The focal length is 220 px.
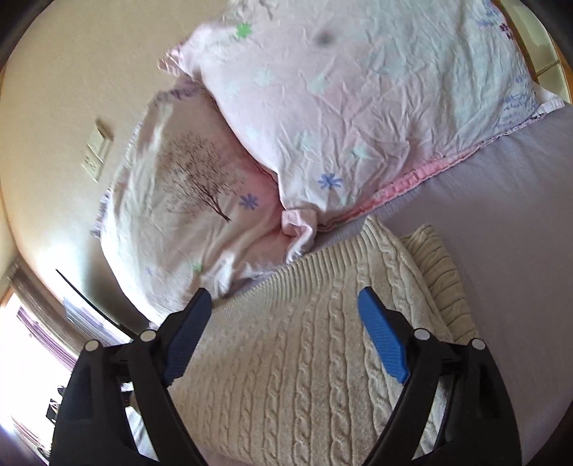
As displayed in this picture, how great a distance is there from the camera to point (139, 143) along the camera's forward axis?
0.909ft

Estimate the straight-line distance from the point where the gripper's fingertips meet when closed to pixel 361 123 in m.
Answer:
0.180

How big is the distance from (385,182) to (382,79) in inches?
5.17

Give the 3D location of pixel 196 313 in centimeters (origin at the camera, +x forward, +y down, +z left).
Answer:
(9.3, 3.7, 4.3)

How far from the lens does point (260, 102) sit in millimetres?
213

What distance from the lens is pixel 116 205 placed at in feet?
1.056

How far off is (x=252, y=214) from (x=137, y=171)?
21.2cm

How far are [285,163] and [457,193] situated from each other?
8.03 inches

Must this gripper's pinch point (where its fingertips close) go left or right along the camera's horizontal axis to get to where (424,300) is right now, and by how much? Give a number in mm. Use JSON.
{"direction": "right", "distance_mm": 92}

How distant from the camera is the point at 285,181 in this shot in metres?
0.264

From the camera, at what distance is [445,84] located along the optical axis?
13.8 cm

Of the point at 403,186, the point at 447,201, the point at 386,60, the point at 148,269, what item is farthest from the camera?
the point at 148,269

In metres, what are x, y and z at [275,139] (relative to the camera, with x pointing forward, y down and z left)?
(0.234, -0.109, 0.014)

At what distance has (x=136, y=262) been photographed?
0.352 m

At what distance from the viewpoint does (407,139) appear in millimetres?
199

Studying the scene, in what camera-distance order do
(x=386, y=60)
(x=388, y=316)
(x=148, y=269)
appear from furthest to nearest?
(x=148, y=269) → (x=386, y=60) → (x=388, y=316)

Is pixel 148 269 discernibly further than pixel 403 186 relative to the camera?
Yes

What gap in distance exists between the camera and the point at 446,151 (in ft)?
0.665

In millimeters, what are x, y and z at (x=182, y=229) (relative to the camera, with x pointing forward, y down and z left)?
(308, -8, 160)

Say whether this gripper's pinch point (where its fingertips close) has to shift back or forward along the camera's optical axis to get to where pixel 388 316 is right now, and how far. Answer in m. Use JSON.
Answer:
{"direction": "back", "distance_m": 0.043}

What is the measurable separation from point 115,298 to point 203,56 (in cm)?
94.7

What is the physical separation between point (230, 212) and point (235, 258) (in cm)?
7.0

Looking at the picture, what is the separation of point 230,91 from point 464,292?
31.6cm

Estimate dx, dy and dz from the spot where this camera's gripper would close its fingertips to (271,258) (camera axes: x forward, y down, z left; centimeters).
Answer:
(18.6, -0.3, 2.4)

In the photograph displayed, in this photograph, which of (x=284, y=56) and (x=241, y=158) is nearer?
(x=284, y=56)

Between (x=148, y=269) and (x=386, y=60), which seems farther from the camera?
(x=148, y=269)

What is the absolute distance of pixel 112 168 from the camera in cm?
42.5
